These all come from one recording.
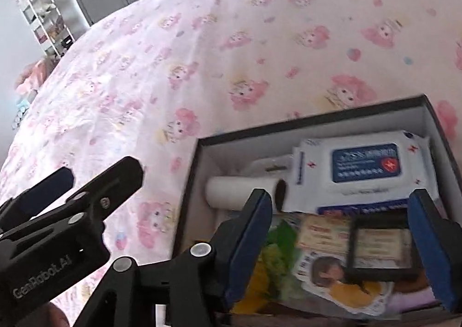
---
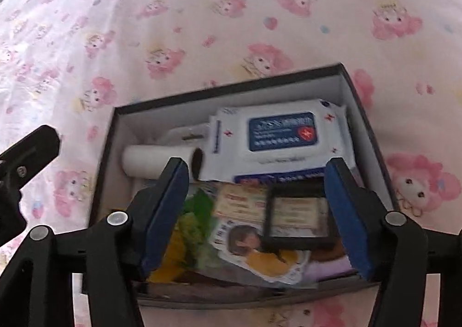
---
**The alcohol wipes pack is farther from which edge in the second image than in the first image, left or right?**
right

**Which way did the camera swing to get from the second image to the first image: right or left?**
left

